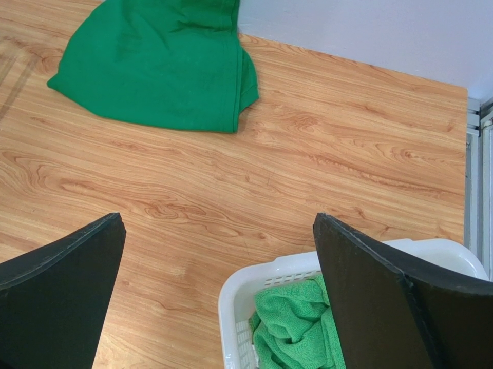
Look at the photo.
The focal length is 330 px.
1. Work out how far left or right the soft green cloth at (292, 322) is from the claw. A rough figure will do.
right by 0.07 m
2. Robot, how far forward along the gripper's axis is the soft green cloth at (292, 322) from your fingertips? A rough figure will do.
~0.02 m
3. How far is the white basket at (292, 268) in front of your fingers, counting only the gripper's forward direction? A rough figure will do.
~0.06 m
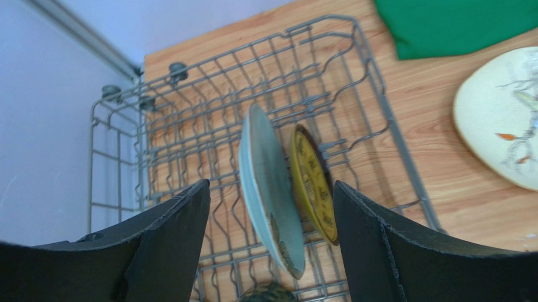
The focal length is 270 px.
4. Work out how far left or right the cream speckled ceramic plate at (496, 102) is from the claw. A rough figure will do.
right by 0.31 m
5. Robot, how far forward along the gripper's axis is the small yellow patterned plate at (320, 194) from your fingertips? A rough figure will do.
~0.12 m
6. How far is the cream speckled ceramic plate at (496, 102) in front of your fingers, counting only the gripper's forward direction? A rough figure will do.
~0.21 m
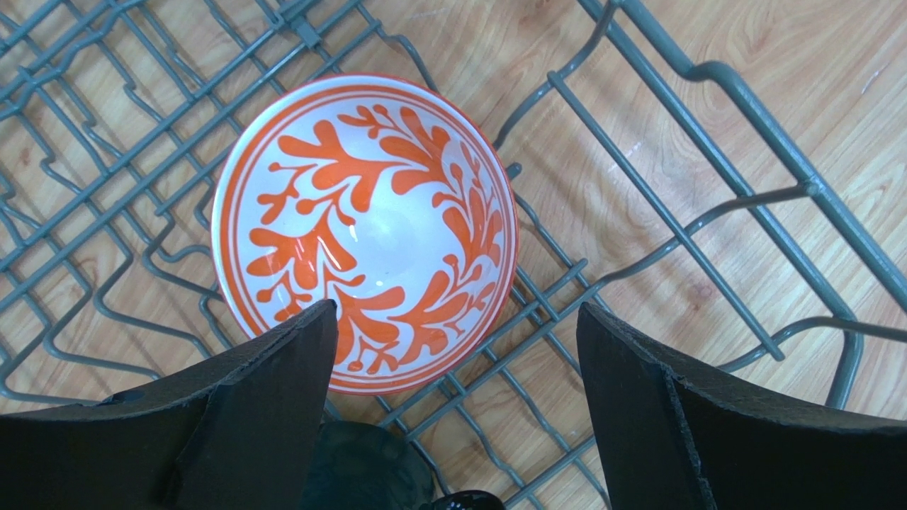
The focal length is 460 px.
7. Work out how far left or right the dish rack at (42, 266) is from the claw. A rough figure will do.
left by 0.22 m
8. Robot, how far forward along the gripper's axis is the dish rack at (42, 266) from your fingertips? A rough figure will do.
~0.07 m
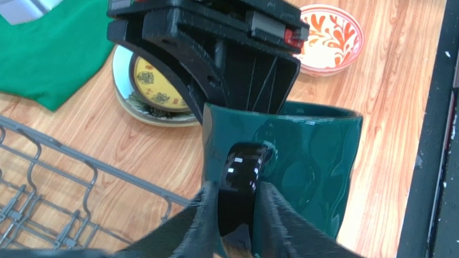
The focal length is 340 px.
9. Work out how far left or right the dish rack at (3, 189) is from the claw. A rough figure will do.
left by 0.32 m
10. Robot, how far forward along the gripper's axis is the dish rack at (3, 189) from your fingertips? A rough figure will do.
~0.16 m
